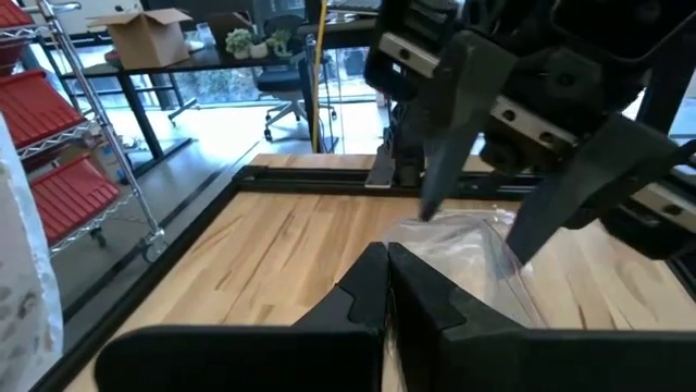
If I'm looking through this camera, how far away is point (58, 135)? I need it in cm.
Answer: approximately 125.2 cm
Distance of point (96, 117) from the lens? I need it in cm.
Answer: approximately 158.8 cm
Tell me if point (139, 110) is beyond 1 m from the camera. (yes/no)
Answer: yes
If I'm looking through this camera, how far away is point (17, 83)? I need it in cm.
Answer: approximately 122.4 cm
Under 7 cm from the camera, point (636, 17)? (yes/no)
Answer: no
